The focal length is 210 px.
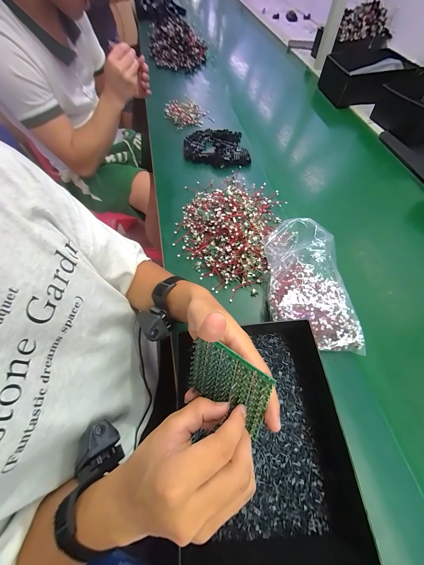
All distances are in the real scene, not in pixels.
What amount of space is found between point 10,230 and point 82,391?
180mm

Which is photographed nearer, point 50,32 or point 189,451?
point 189,451

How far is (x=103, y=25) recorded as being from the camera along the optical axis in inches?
46.76

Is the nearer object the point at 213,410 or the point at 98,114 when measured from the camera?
the point at 213,410

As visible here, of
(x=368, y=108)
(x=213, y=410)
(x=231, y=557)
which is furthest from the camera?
(x=368, y=108)

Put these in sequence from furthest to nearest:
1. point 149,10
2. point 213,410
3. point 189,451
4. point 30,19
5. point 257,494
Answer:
point 149,10, point 30,19, point 257,494, point 213,410, point 189,451

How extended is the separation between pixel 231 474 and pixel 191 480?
32 millimetres

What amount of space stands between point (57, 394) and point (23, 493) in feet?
0.31

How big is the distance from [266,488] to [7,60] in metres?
0.95

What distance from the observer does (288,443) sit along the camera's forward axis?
268 millimetres

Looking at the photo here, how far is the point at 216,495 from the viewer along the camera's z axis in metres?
0.14

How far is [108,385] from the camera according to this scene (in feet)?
0.96

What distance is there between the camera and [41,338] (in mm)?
201

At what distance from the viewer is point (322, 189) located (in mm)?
764

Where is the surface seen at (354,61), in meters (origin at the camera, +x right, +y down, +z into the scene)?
(0.500, -0.773, 0.747)

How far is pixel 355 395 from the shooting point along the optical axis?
337 millimetres

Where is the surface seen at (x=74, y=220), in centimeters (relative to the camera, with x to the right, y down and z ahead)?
(-16.8, -7.6, 26.1)

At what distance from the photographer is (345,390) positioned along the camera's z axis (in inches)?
13.23

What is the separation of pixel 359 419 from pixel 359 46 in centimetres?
129.7

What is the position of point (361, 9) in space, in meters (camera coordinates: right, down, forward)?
(0.566, -1.033, 0.808)

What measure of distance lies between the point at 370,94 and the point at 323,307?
86.9 cm

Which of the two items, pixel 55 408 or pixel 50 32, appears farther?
pixel 50 32

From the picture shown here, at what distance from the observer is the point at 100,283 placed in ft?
0.89
